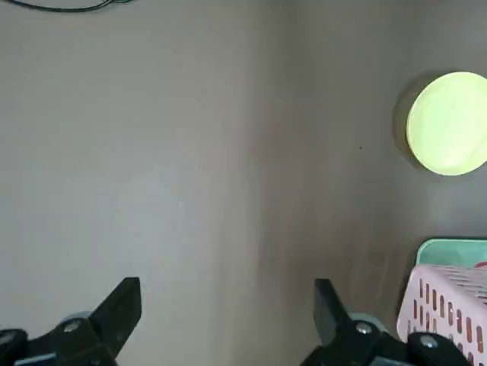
How far left or right should I steer the arm to line up with the pink basket at (445, 296) (millimeters)? Leave out the unit. Use signs: + is left. -> -278
Given the gripper's current pointing direction, how far ahead of the fingertips is the pink basket at (445, 296) (millimeters)? Leave out the unit. -> 233
